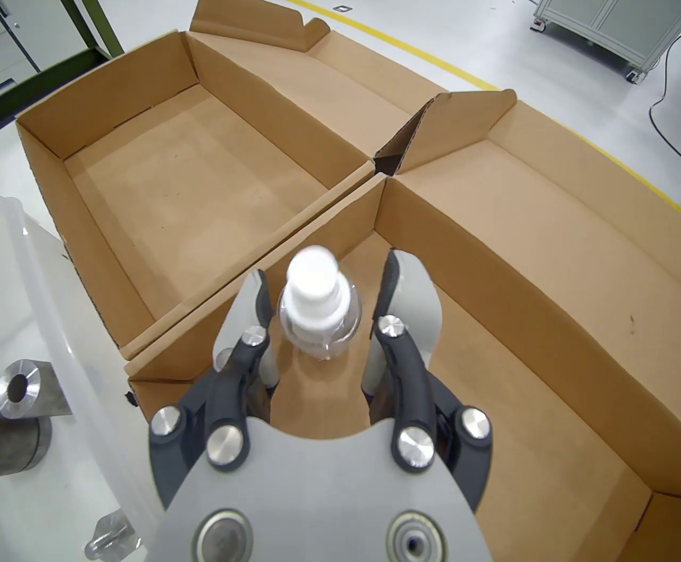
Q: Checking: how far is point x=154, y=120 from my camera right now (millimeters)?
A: Maybe 316 mm.
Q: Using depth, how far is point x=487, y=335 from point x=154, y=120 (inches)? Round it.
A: They're about 18 in apart.
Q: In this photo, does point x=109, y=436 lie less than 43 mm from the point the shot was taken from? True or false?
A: False
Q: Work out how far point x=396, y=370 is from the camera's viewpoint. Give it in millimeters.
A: 75 mm, roughly.
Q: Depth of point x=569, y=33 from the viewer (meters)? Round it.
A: About 1.84 m from the camera.
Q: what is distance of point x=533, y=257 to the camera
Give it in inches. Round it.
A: Somewhere near 7 in.
